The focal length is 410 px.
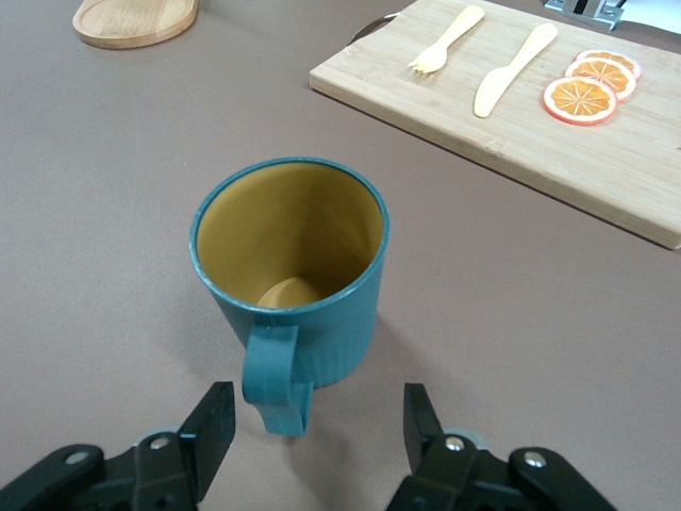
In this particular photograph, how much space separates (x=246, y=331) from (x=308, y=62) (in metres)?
0.352

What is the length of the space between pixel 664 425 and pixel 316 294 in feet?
0.660

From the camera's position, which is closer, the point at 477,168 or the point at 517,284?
the point at 517,284

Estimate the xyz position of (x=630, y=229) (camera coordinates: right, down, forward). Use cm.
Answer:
(20.1, -2.2, 28.7)

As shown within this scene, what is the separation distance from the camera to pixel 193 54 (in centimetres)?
44.3

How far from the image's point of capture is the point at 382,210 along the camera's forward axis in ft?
0.574

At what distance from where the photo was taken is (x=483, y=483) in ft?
0.338

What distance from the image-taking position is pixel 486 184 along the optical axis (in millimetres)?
320

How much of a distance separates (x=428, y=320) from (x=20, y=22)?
1.950 ft

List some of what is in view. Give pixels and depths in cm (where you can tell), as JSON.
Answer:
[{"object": "mug", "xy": [293, 299]}, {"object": "cutting board", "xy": [511, 117], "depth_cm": 34.1}]

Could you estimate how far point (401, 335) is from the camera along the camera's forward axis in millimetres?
245

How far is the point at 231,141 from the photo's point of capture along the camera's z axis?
0.355 m

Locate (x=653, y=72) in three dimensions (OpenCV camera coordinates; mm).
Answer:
(286, -173, 378)

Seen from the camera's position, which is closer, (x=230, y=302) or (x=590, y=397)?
(x=230, y=302)

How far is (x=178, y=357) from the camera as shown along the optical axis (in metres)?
0.240

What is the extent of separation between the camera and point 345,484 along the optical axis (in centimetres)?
19.9

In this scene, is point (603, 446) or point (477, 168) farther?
point (477, 168)

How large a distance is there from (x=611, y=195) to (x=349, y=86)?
231 mm
